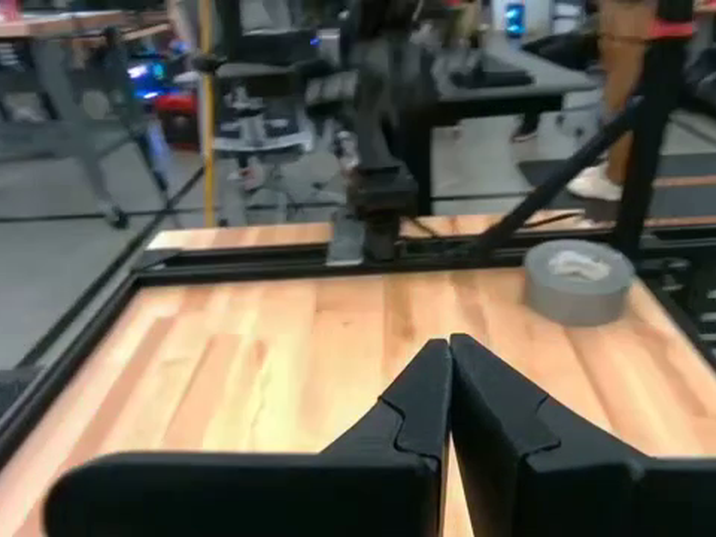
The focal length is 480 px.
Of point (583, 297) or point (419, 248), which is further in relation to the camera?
point (419, 248)

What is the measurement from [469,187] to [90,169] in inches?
80.71

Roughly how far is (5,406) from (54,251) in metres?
2.292

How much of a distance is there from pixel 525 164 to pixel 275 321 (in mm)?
2744

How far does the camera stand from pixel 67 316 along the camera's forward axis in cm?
206.0

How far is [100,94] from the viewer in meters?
3.184

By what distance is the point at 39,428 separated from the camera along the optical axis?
53.3 cm

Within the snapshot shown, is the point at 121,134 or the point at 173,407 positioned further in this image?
the point at 121,134

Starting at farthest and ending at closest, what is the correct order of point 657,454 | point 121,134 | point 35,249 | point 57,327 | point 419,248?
1. point 121,134
2. point 35,249
3. point 57,327
4. point 419,248
5. point 657,454

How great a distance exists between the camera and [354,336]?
60.7cm

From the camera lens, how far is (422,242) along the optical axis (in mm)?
746

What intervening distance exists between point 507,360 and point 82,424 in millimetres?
461

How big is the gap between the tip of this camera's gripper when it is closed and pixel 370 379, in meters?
0.446

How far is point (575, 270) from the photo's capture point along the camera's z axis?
642mm

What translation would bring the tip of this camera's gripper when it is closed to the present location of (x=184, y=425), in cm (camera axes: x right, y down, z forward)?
(-19.8, 14.2, 40.7)

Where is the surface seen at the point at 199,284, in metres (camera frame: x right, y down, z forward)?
(-0.232, 0.023, 0.744)

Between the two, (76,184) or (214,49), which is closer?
(214,49)

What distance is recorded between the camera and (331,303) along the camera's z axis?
67.1 centimetres

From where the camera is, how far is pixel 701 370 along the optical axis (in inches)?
19.50

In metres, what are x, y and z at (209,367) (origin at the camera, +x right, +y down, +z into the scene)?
(-0.172, 0.116, 0.587)

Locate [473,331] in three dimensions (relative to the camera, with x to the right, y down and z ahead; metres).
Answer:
(0.145, 0.079, 0.592)

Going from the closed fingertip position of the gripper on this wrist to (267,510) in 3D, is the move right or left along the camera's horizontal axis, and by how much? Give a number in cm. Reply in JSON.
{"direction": "left", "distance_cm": 2.9}

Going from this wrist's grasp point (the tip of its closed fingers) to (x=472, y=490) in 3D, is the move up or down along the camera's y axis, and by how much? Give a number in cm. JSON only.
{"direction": "down", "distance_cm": 1.9}

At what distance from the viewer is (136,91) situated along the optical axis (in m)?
3.164

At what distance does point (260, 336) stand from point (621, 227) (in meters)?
0.524

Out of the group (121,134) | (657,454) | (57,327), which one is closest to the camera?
(657,454)

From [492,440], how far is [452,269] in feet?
2.144
